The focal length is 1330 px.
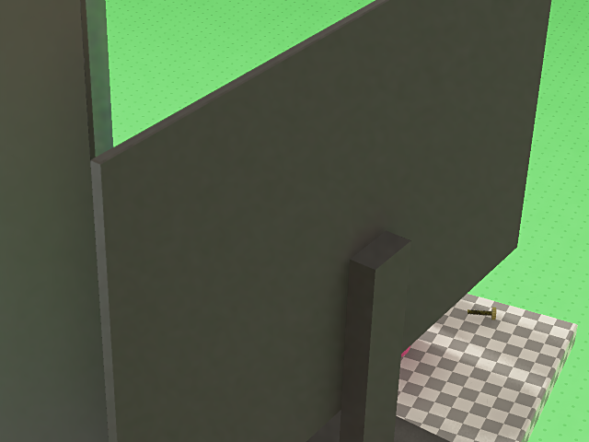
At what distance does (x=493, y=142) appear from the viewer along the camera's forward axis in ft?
4.12

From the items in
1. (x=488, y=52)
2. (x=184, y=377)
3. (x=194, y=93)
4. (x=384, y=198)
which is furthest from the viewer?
(x=194, y=93)

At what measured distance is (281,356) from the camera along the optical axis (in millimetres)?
1048

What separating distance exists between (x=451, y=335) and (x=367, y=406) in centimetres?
33.1

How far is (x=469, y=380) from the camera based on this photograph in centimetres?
139.9

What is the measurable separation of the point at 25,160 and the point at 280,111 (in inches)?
6.98

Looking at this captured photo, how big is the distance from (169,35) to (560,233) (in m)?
1.38

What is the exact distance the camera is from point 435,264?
1240 mm

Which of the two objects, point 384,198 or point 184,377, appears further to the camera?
point 384,198

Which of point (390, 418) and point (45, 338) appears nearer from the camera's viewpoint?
point (45, 338)

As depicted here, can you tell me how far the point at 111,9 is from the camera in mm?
3922

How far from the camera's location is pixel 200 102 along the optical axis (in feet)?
2.78

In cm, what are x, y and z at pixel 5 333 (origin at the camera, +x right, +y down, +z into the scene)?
(-21.0, 8.2, 96.5)

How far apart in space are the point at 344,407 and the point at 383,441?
0.221 feet

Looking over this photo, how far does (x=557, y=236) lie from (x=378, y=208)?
1.91 metres

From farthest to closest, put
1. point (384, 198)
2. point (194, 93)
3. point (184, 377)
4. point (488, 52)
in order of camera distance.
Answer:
point (194, 93)
point (488, 52)
point (384, 198)
point (184, 377)

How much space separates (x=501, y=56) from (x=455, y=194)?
0.433 ft

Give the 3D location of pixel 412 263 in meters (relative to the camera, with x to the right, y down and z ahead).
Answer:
(0.107, 0.039, 1.196)

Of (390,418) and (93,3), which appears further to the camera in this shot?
(390,418)

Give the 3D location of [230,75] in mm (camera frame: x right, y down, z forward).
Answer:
(-172, -390, 3572)

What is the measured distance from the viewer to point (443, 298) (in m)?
1.28

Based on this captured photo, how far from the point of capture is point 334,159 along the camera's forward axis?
1.01m

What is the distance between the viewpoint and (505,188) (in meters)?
1.32
